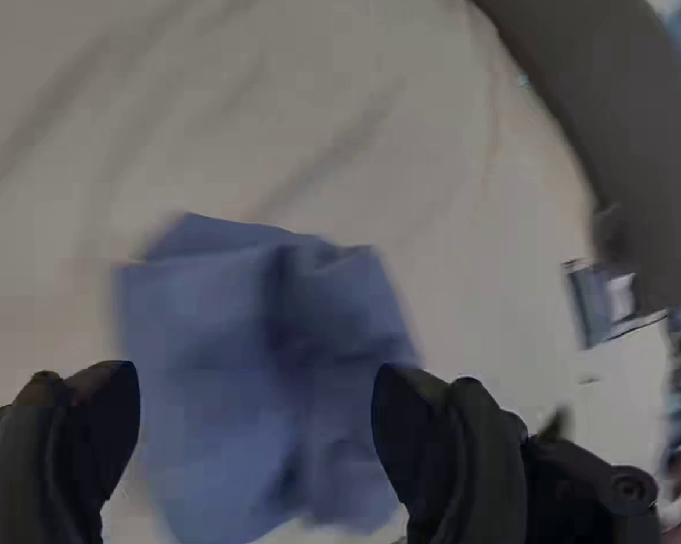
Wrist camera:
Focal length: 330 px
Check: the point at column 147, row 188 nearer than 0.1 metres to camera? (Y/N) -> N
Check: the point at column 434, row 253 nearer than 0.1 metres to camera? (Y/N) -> N
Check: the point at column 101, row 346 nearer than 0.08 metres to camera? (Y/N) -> N
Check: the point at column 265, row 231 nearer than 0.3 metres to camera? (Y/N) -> Y
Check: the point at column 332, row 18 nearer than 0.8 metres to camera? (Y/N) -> Y
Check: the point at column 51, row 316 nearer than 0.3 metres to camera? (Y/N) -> Y
